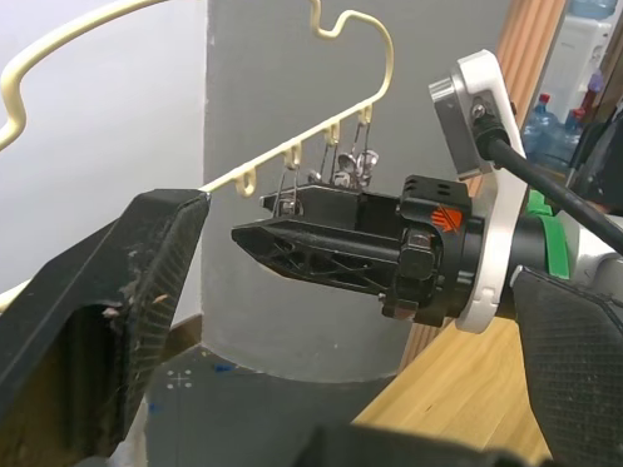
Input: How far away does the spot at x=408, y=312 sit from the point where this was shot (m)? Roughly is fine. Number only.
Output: 0.19
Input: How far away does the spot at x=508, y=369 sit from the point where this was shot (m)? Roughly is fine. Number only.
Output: 0.47
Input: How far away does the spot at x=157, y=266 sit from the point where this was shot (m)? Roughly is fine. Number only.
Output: 0.07
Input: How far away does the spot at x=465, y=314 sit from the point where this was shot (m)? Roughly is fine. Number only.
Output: 0.18
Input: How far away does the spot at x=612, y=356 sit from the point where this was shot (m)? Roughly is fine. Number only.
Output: 0.07
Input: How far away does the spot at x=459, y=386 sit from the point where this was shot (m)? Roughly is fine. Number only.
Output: 0.47
